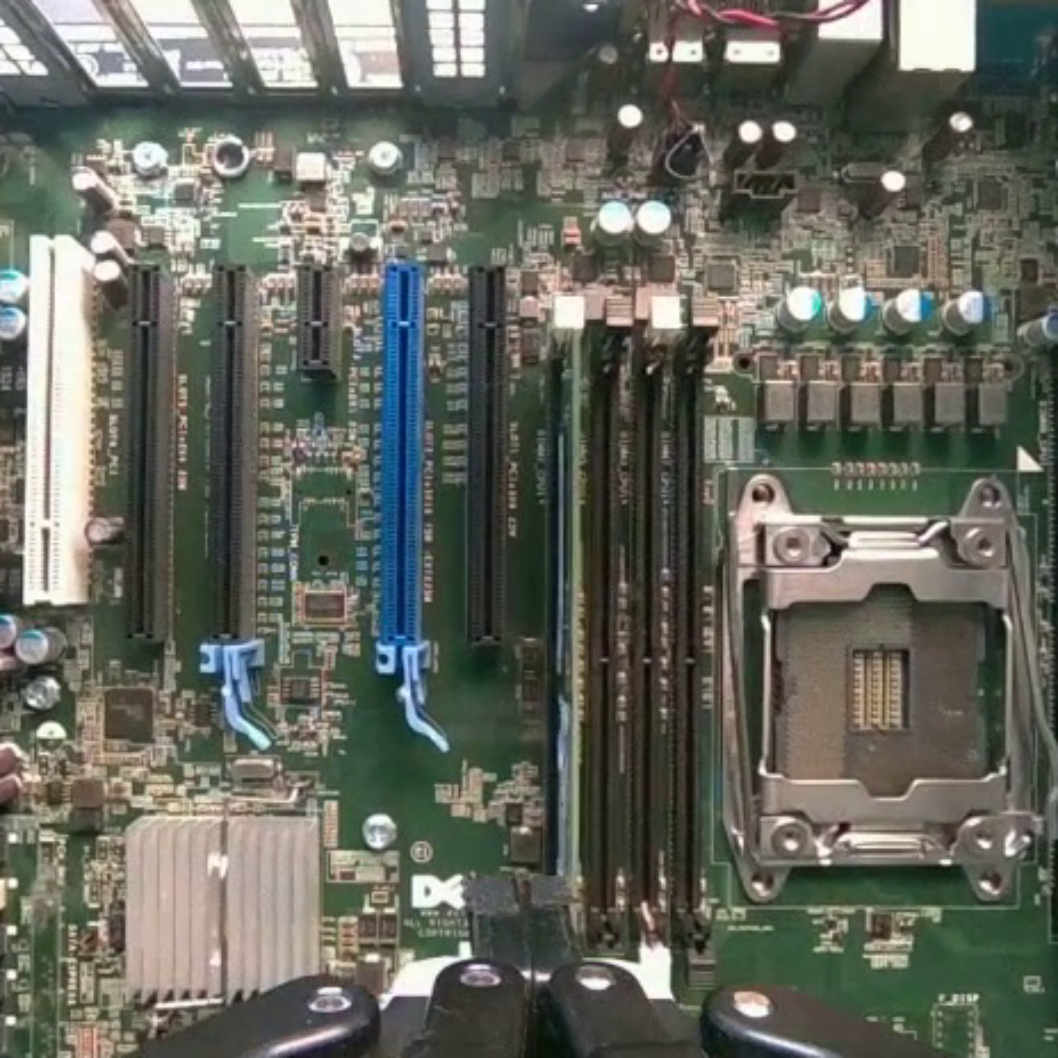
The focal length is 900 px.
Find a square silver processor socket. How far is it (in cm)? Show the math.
Location: (879, 687)
Endpoints: (882, 518), (882, 865)
Size in the image = 865 − 518 = 347 px
Actual size ≈ 8.4 cm
Depth = focal length × actual size ÷ size in the image = 900 × 8.4 ÷ 347 = 21.8 cm
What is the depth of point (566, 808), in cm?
19.2
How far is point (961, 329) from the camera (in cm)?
21.9
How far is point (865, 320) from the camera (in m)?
0.22
